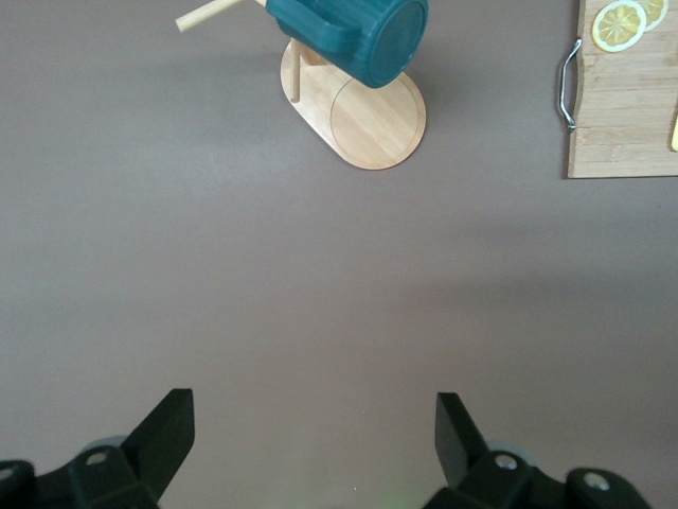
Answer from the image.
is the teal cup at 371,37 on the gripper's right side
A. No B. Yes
B
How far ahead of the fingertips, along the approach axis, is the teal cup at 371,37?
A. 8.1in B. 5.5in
B
